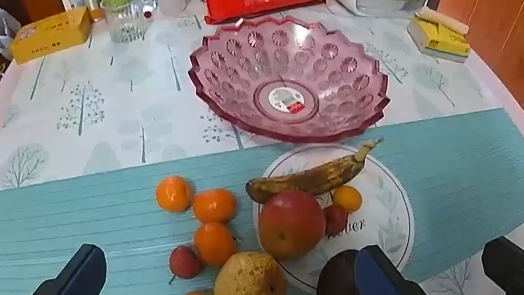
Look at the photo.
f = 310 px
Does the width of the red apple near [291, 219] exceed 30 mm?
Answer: yes
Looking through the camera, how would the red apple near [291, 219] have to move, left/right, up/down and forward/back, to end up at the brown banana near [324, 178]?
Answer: right: 48 mm, up: 35 mm and forward: 50 mm
